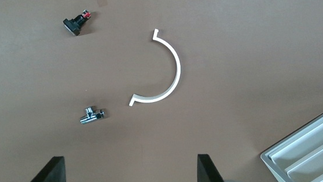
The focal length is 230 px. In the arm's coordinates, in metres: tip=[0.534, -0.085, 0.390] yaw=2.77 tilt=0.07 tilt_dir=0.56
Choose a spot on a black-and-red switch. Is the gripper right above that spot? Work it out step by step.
Black-and-red switch: at (77, 23)
Spot straight below the gripper: (149, 77)
Offset right in the image ≈ -0.161 m
Offset up in the image ≈ 0.133 m
Image right, in the arm's axes = (cos(yaw), sin(yaw)) = (cos(2.77), sin(2.77)) = (-0.932, 0.363)
Image up, in the arm's axes = (-sin(yaw), cos(yaw)) = (-0.363, -0.932)
Move = offset right × image right + offset up × image up = -0.161 × (-0.932, 0.363) + 0.133 × (-0.363, -0.932) = (0.102, -0.182) m
Goal = tip + move = (0.534, -0.085) + (0.102, -0.182) = (0.636, -0.267) m
Distance to move = √(0.102² + (-0.182)²) = 0.209 m
Lined up (within 0.02 m)? 0.209 ≥ 0.02, so no
